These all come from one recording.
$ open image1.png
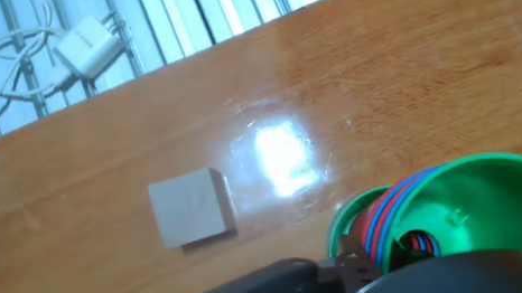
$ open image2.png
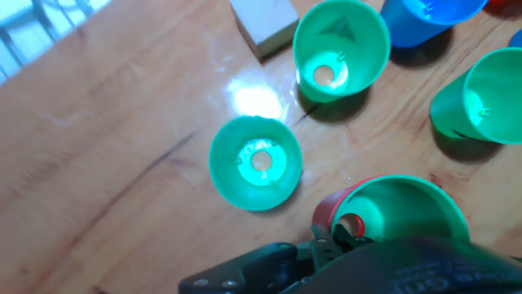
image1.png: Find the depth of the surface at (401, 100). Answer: 418 millimetres from the camera.
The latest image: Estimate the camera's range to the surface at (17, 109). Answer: 398 millimetres or so.
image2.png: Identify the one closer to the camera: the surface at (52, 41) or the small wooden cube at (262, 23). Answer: Going with the small wooden cube at (262, 23).
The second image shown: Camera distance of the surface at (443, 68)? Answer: It's 384 millimetres away.
